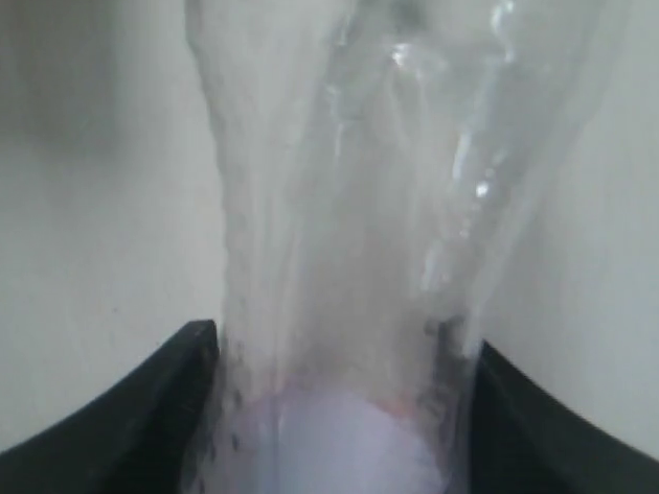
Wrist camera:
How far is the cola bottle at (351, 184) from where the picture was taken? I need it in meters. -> 0.11 m
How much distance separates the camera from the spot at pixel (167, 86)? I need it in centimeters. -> 12 cm
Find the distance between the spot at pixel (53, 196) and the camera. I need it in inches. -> 5 in
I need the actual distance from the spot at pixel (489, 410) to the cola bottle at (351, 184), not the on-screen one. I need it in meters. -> 0.05 m
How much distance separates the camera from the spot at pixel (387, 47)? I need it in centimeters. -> 11 cm
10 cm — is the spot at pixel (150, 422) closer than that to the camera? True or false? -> true
